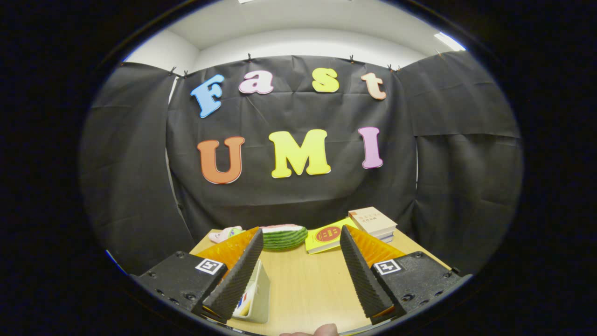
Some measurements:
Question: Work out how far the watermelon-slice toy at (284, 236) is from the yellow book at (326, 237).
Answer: 18.7 cm

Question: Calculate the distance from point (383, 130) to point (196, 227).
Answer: 152.5 cm

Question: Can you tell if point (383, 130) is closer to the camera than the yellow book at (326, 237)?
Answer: no

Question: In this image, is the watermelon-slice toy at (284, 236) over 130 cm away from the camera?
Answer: no

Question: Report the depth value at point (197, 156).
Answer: 79.5 cm

